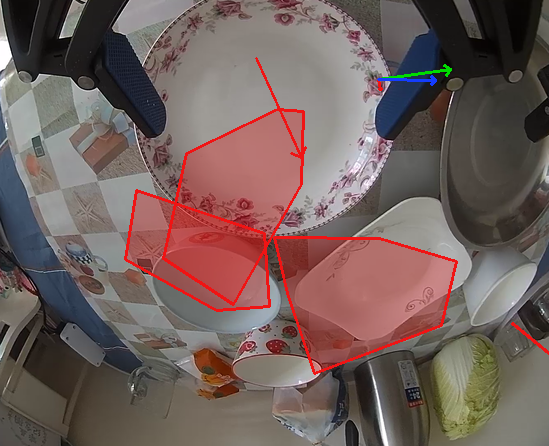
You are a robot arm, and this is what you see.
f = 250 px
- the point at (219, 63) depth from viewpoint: 5.7 inches.
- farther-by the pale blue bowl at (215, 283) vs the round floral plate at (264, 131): 2.9 inches.
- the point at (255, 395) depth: 18.7 inches.
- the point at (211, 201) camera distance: 7.7 inches.
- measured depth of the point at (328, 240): 9.2 inches.
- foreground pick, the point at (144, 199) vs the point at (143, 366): The point at (144, 199).
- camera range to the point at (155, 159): 6.5 inches.
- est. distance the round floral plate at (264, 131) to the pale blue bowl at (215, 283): 6.2 inches.
